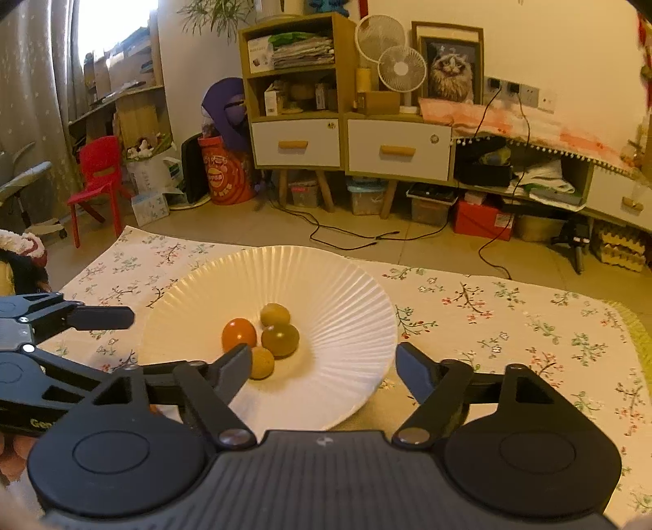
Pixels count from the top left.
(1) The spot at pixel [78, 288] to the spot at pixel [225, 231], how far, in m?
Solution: The segment joining the spot at pixel [78, 288] and the spot at pixel [225, 231] has a length of 0.851 metres.
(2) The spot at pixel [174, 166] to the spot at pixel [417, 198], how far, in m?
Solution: The segment joining the spot at pixel [174, 166] and the spot at pixel [417, 198] has a length of 1.267 metres.
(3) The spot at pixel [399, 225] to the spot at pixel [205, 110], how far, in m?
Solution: The segment joining the spot at pixel [399, 225] and the spot at pixel [205, 110] has a length of 0.957 metres.
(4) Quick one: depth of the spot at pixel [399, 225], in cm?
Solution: The range from the camera to the spot at pixel [399, 225] is 111.6 centimetres.
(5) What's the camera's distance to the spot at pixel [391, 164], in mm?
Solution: The estimated depth of the spot at pixel [391, 164] from the camera is 999 millimetres.
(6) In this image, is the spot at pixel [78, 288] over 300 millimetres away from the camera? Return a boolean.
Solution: True
